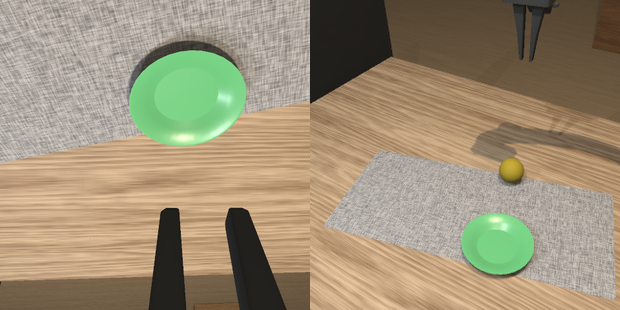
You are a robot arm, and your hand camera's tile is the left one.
distance from camera to the plate at (187, 98)	52 cm
distance camera to point (132, 202)	69 cm
more remote of point (77, 22) and point (287, 248)	point (287, 248)
camera-to-point (14, 252) distance	79 cm
